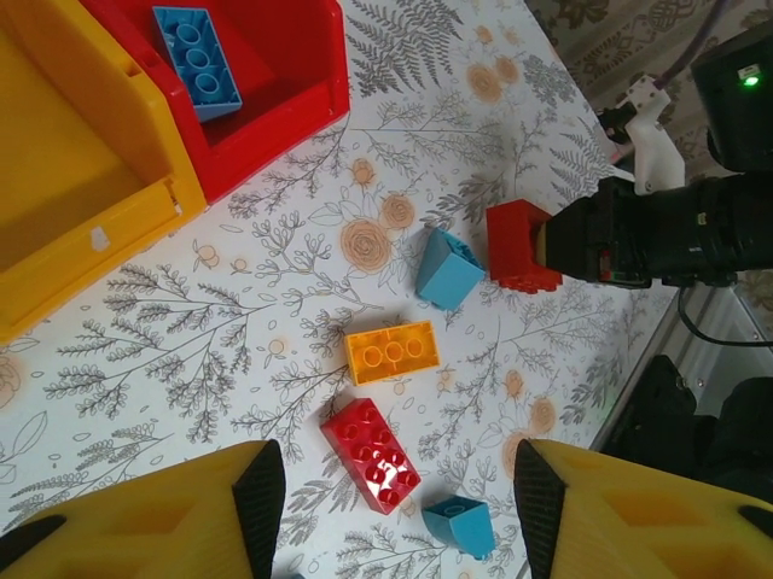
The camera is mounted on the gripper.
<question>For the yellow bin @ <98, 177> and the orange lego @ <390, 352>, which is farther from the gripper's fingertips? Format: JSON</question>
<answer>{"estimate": "yellow bin"}</answer>
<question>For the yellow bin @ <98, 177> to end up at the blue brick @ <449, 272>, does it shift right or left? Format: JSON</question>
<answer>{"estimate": "right"}</answer>
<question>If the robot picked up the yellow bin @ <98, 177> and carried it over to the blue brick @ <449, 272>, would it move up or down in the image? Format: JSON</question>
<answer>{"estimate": "down"}</answer>
